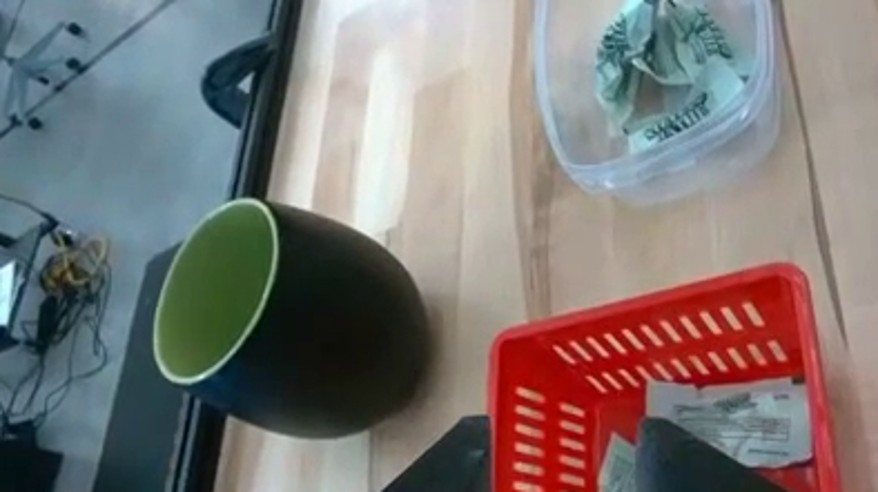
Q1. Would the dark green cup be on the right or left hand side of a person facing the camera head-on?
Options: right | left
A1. right

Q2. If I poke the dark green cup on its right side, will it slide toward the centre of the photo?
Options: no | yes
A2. no

